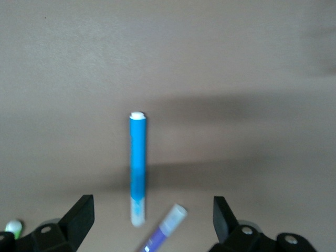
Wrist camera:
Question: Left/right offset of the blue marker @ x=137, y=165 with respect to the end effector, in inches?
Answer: 0.9 inches to the left

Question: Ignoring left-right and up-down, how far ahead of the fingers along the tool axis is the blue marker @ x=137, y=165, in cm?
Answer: 5.9 centimetres

